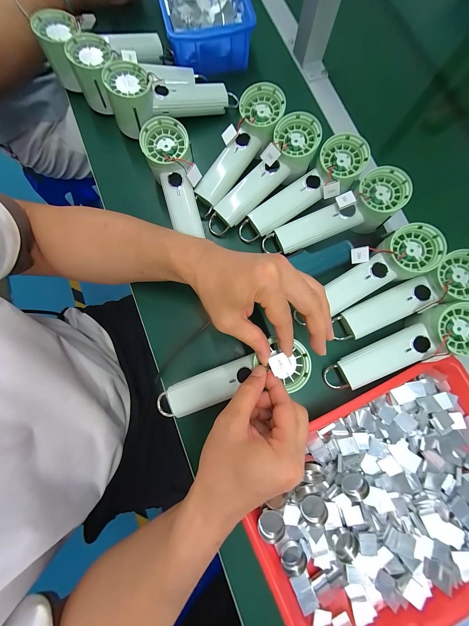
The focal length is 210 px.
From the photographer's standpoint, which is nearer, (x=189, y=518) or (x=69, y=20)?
(x=189, y=518)

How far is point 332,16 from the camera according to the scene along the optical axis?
0.32 m

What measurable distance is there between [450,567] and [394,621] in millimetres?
89

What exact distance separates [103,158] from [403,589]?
71.5cm

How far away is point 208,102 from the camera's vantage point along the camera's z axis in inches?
13.16

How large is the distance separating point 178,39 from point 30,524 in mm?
628

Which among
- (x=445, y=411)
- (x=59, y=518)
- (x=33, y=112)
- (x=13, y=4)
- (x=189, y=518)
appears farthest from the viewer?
(x=33, y=112)

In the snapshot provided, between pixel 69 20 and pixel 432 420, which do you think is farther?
pixel 69 20

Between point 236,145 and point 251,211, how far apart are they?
0.09 metres

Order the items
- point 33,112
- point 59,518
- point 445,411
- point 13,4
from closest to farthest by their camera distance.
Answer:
point 59,518, point 445,411, point 13,4, point 33,112

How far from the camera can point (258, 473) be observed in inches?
6.35

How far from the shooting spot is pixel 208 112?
34.7 centimetres

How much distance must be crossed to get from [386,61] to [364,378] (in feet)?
1.98

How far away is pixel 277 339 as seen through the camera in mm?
241

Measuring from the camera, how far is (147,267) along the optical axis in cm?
23.6

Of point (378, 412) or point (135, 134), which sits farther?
point (135, 134)

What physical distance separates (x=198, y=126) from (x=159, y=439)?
1.796 feet

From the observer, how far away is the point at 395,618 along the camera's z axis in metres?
0.24

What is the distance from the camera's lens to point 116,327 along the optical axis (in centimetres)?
45.0

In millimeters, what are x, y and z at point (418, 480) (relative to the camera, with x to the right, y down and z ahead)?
(223, 203, 256)

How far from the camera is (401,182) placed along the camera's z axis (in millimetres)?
275

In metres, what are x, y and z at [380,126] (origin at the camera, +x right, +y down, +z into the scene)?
(0.401, -0.514, 0.582)

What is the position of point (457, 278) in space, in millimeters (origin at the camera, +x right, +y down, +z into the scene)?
(280, -43, 265)
